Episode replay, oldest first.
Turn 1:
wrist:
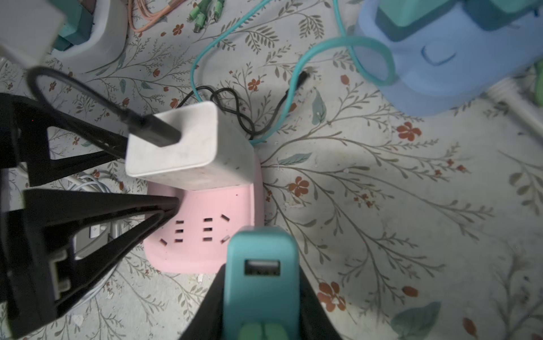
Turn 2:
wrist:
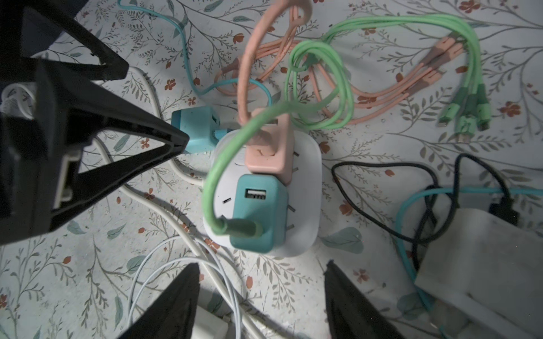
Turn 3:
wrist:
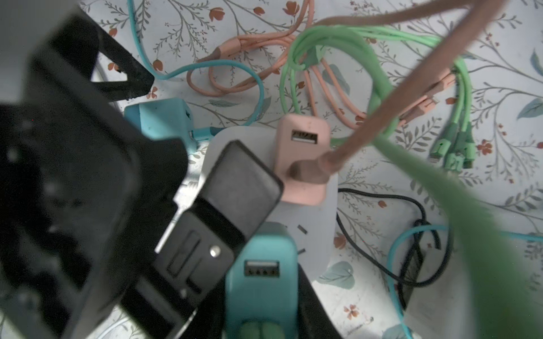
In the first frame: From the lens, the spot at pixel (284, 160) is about 16.7 centimeters away.
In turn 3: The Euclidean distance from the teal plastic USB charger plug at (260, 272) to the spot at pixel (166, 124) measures 12.3 centimeters.
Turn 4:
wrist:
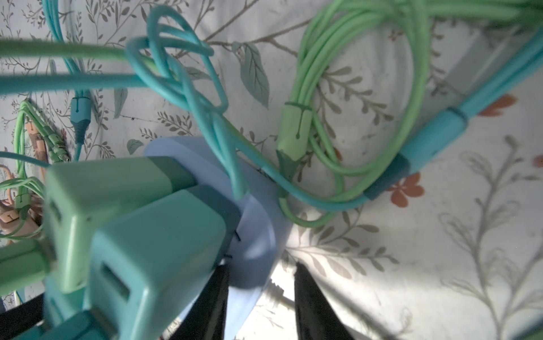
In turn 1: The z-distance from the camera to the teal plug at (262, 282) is 6.5 centimeters.
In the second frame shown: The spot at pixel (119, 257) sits 20.5 centimeters from the camera.
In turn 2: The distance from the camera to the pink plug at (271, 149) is 10.7 centimeters.
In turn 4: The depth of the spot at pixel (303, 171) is 10.3 centimeters.
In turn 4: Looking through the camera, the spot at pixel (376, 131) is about 8.6 centimeters away.
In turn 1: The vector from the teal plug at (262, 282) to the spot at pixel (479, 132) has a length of 17.4 centimeters.
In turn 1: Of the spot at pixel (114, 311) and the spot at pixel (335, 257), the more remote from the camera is the spot at pixel (114, 311).
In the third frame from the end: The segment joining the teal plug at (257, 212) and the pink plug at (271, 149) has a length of 3.3 centimeters.
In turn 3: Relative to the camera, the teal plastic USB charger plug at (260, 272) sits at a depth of 6.8 centimeters.
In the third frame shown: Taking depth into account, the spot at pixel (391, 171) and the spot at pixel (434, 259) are 6.8 centimeters apart.
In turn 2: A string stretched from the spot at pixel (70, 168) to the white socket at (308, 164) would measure 13.8 centimeters.
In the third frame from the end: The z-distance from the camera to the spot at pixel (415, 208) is 15.5 centimeters.
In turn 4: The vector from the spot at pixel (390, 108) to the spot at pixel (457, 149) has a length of 2.9 centimeters.
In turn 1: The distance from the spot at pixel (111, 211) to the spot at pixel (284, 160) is 12.3 centimeters.
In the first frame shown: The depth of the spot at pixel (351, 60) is 16.9 centimeters.
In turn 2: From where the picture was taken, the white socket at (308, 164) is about 15.4 centimeters away.
